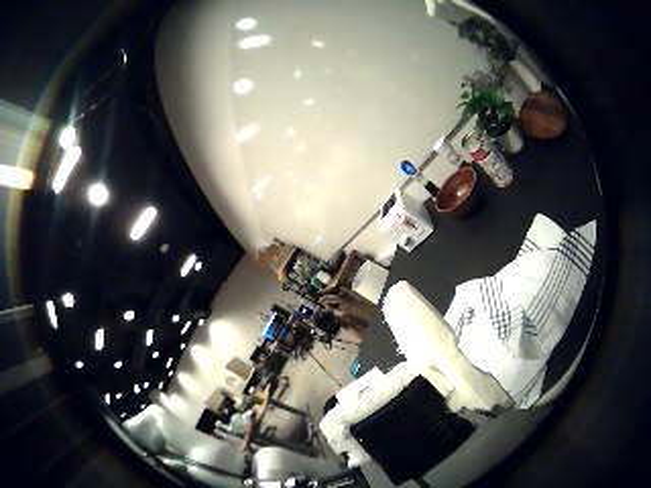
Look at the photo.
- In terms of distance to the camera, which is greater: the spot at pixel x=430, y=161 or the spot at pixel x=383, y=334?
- the spot at pixel x=430, y=161
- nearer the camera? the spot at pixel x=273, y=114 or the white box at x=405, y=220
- the white box at x=405, y=220
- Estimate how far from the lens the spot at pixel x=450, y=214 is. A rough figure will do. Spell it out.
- three hundred eighty millimetres
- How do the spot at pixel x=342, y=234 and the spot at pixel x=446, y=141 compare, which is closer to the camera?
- the spot at pixel x=446, y=141
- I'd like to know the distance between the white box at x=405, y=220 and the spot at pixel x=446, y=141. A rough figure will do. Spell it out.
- three hundred thirty-four millimetres
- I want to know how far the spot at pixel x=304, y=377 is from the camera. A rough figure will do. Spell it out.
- two thousand four hundred ninety-eight millimetres
